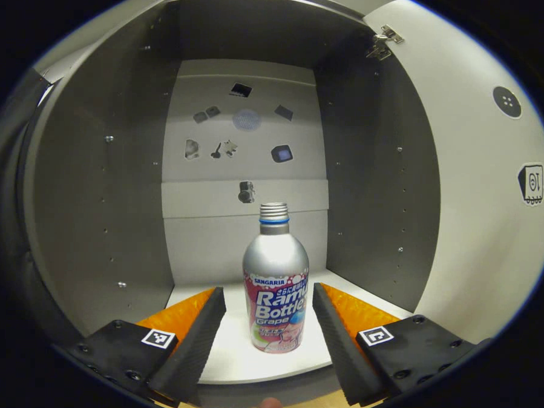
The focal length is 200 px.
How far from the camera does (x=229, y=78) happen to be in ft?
1.220

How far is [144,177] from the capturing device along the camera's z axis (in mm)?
246

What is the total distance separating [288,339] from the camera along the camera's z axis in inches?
6.50

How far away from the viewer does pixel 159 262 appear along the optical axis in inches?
11.30

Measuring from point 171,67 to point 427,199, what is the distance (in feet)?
1.715

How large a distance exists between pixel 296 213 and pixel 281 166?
0.123 metres

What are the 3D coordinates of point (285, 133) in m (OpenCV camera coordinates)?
(0.030, -0.182, 0.420)

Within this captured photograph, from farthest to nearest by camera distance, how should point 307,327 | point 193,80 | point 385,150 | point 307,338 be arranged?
point 193,80, point 385,150, point 307,327, point 307,338

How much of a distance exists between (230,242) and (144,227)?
0.189 m

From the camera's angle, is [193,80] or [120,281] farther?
[193,80]

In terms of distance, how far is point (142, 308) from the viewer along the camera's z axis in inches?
6.76

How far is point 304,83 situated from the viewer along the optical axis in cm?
42.6

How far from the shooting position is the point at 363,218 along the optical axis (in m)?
0.328

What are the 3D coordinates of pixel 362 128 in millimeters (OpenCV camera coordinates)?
(165, -156, 307)

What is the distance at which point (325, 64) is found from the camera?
364mm

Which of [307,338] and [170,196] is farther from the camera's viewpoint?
[170,196]

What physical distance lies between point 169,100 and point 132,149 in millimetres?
224
